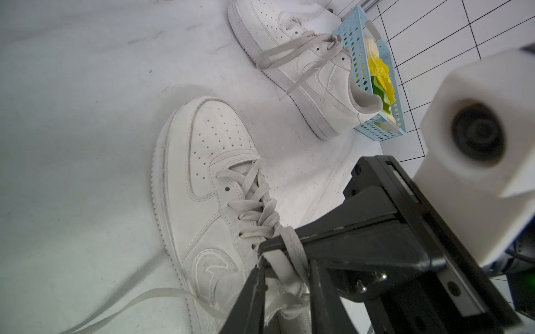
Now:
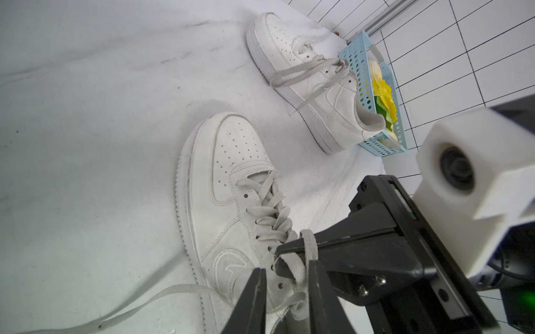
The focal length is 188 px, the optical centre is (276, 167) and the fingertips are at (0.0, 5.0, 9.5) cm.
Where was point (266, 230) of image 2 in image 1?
[250, 226]
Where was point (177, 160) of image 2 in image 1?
[151, 153]
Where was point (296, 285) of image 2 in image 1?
[282, 285]
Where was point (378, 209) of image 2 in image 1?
[375, 194]
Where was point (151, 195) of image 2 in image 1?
[124, 193]
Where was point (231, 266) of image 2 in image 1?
[212, 267]
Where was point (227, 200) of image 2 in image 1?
[207, 194]
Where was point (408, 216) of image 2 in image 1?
[410, 200]
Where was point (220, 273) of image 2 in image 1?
[200, 275]
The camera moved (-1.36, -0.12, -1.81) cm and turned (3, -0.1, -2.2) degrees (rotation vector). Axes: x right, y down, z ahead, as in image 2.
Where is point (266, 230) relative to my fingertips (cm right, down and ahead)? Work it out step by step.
In image 1: (250, 226)
Lens distortion: small
With the camera's turn undone = (250, 226) rotated by (-3, 0.1, 2.2) degrees = (247, 236)
Shift in x = 247 - 266 = -19 px
Pixels from centre = 247 - 276 = -29 px
Depth = (focal length * move right - pixels from centre * move ahead) / shift = (188 * (-1.36) - (-29) * (-1.81)) / (-19) = (-255.68 - 52.49) / (-19) = -308.17 / (-19) = 16.2 cm
Right of the camera ≈ -0.9 cm
Down from the camera ≈ 5.1 cm
Offset = (right, down, depth) - fingertips = (-0.9, 5.1, 16.2) - (0.0, 5.0, 9.5) = (-0.9, 0.1, 6.7) cm
Between the fingers? no
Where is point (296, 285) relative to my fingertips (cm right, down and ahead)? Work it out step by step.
In image 1: (282, 285)
Lens distortion: small
With the camera's turn undone = (282, 285) rotated by (-3, 0.1, 2.2) degrees = (278, 299)
Shift in x = 278 - 296 = -18 px
Pixels from centre = 278 - 276 = 2 px
Depth = (focal length * move right - pixels from centre * move ahead) / shift = (188 * (-1.36) - 2 * (-1.81)) / (-18) = (-255.68 - (-3.62)) / (-18) = -252.06 / (-18) = 14.0 cm
Right of the camera ≈ 1.5 cm
Down from the camera ≈ 8.2 cm
Offset = (right, down, depth) - fingertips = (1.5, 8.2, 14.0) - (0.0, 5.0, 9.5) = (1.5, 3.2, 4.5) cm
Between the fingers? no
